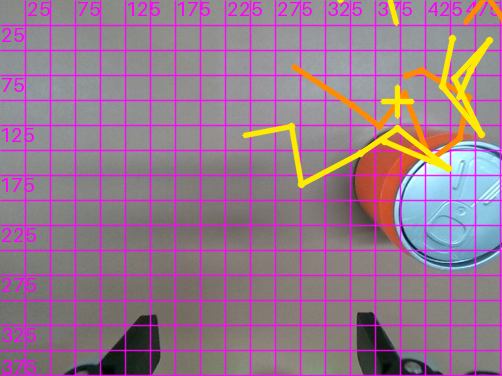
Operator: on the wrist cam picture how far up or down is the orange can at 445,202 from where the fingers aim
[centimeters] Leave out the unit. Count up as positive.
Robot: 2.2
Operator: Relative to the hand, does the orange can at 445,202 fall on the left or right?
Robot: right
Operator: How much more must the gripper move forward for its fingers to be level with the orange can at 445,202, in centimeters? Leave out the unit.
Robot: 25.3
